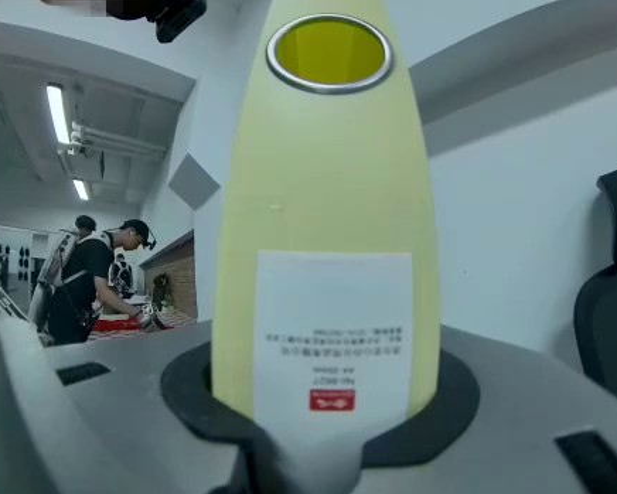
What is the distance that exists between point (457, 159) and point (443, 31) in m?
0.286

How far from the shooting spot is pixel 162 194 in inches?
93.27

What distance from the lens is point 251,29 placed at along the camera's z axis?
82.9 centimetres

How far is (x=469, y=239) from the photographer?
1.342 ft

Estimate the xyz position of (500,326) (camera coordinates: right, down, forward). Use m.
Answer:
(0.408, 0.194, 0.368)

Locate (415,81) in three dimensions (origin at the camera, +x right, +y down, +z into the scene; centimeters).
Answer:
(24.1, -36.2, 35.2)

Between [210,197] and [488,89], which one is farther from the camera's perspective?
[210,197]

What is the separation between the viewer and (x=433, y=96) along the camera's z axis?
1.326 feet

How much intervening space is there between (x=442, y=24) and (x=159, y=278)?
127.02 inches

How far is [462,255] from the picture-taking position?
42.2 centimetres

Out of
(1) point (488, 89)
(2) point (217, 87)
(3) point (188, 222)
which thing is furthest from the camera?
(3) point (188, 222)

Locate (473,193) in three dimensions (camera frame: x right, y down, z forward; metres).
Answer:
(0.368, -0.106, 0.389)

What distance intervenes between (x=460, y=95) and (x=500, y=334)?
0.571m

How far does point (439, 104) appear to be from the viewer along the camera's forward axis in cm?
40.6

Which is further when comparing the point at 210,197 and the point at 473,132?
the point at 210,197

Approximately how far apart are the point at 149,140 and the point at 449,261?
12.495 feet

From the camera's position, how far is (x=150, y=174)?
341.9 centimetres

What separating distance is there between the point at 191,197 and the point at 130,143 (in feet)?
7.998

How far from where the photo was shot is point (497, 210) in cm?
35.7

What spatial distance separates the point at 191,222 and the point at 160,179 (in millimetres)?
1950

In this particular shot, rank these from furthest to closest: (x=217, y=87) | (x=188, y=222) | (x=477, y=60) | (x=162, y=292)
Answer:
(x=162, y=292) > (x=188, y=222) > (x=217, y=87) > (x=477, y=60)

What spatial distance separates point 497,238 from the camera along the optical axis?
1.198 ft

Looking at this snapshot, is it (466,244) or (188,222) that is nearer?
(466,244)
